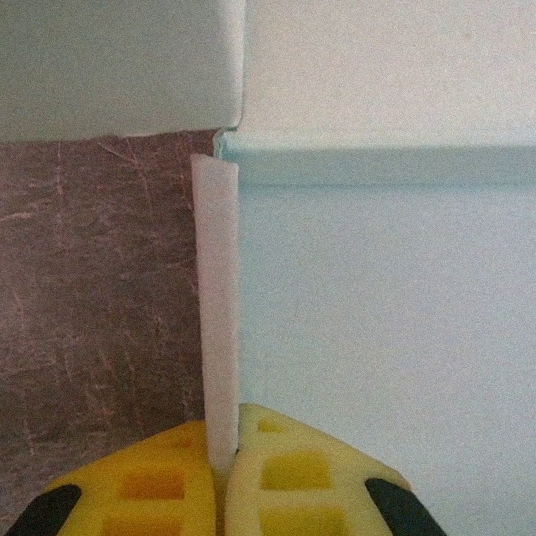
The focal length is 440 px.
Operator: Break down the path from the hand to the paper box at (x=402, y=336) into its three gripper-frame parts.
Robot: right: 46 millimeters, then up: 7 millimeters, then forward: 25 millimeters
